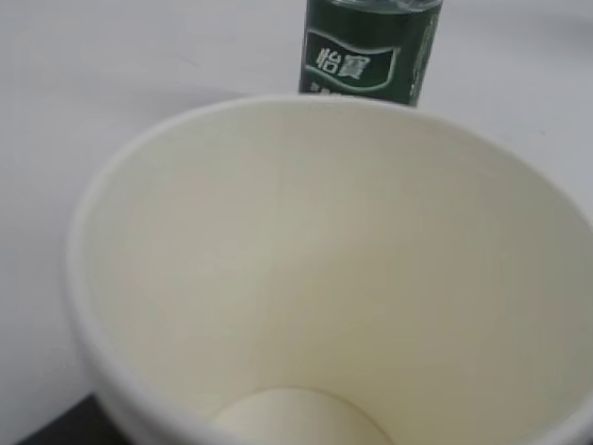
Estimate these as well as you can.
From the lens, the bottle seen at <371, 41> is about 20.4 cm away.
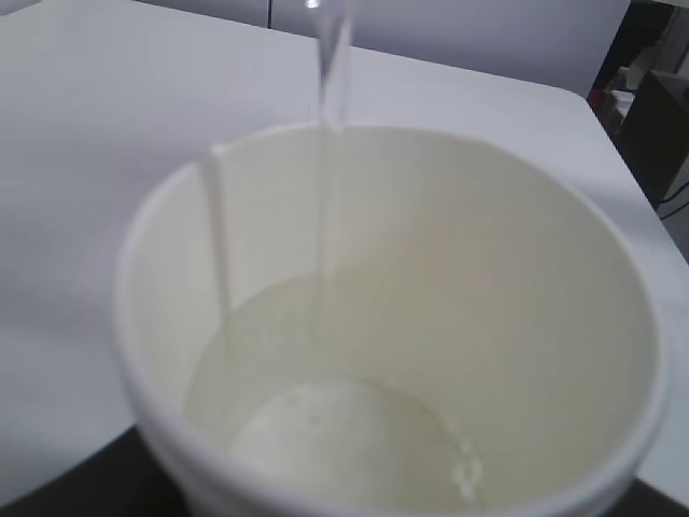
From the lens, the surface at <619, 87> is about 188.1 cm away.
